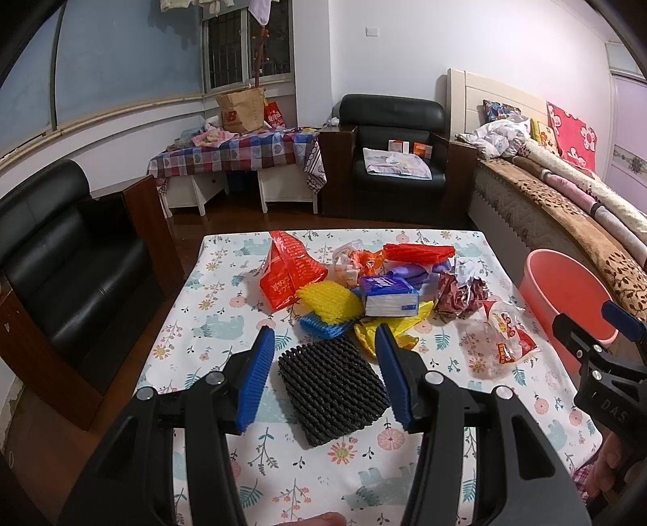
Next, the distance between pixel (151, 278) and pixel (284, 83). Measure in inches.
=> Looks like 70.1 in.
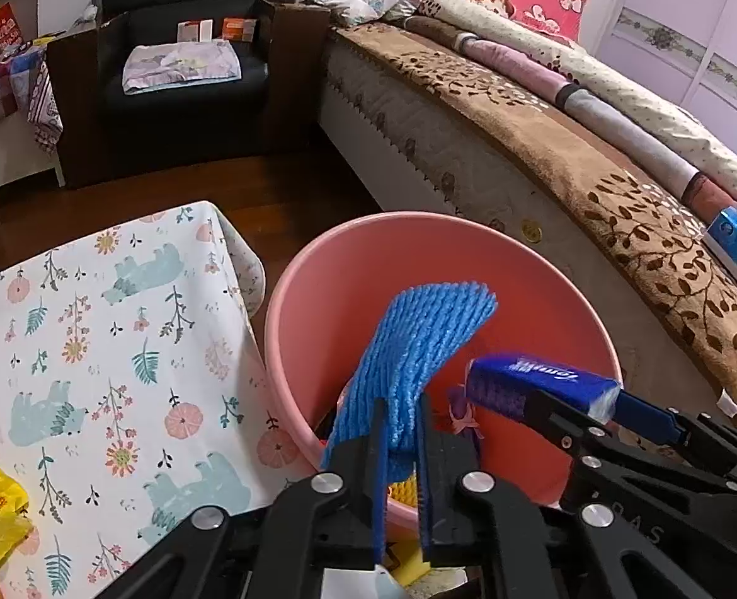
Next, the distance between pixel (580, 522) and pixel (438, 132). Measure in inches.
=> Looks like 29.9 in.
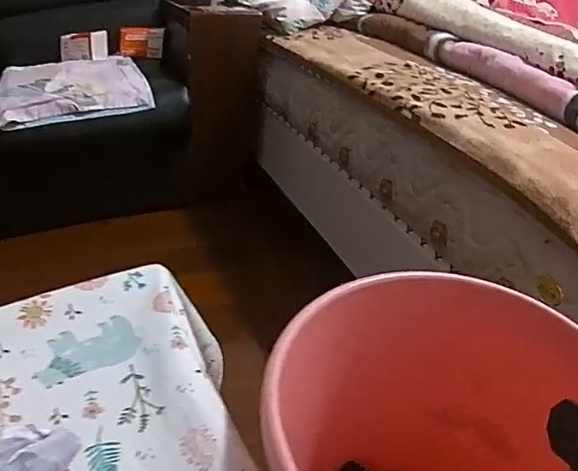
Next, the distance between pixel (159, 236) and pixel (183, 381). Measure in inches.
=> Looks like 41.8 in.
